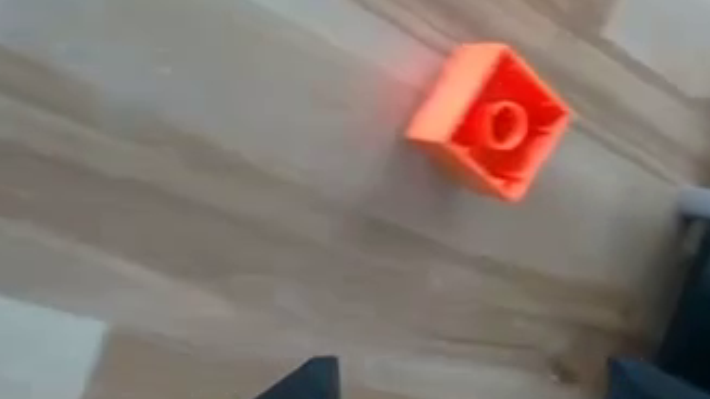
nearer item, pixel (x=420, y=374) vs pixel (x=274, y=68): pixel (x=274, y=68)
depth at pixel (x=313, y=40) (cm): 19.3
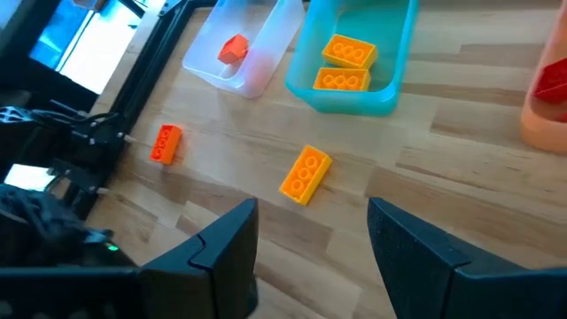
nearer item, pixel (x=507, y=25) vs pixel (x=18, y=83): pixel (x=507, y=25)
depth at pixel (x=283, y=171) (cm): 37.9
